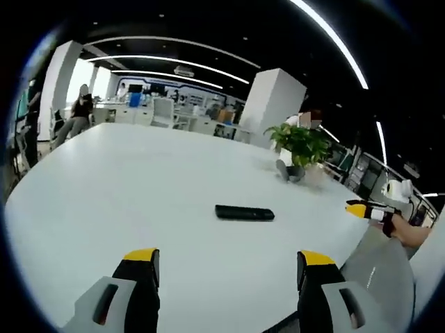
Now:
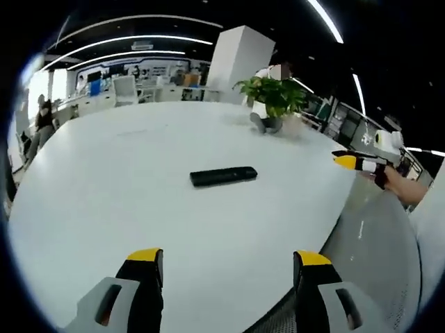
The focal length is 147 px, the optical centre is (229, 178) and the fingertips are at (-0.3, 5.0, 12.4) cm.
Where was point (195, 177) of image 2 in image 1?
[219, 210]
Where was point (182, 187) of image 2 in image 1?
[204, 216]
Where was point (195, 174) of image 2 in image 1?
[220, 207]
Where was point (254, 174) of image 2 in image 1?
[271, 216]
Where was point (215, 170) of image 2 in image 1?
[237, 207]
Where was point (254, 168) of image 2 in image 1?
[272, 211]
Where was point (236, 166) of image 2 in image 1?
[256, 207]
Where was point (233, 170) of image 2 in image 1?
[253, 210]
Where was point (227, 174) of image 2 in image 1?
[248, 213]
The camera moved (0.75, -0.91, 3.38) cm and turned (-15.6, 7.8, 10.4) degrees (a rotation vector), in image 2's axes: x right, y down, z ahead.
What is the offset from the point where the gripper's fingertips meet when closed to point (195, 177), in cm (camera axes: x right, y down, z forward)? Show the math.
In image 1: (219, 210)
Lens distortion: small
With the camera's turn undone = (219, 210) rotated by (15.6, -7.8, -10.4) degrees = (201, 173)
Shift in x = 201 − 195 = 6 px, too small to triangulate
Estimated depth ≈ 28.1 cm
Right of the camera ≈ -6.8 cm
Down from the camera ≈ 0.0 cm
Offset = (right, down, depth) − fingertips = (-6.8, 0.0, 28.1) − (-0.3, 5.0, 12.4) = (-6.5, -5.0, 15.7) cm
Is that point where the fingertips would close? no
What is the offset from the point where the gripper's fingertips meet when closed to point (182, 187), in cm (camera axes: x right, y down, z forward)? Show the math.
In image 1: (204, 216)
Lens distortion: small
With the camera's turn undone = (204, 216) rotated by (15.6, -7.8, -10.4) degrees = (188, 181)
Shift in x = 188 − 182 = 6 px, too small to triangulate
Estimated depth ≈ 27.0 cm
Right of the camera ≈ -9.0 cm
Down from the camera ≈ 1.8 cm
Offset = (right, down, depth) − fingertips = (-9.0, 1.8, 27.0) − (-0.3, 5.0, 12.4) = (-8.7, -3.2, 14.6) cm
Is that point where the fingertips would close? no
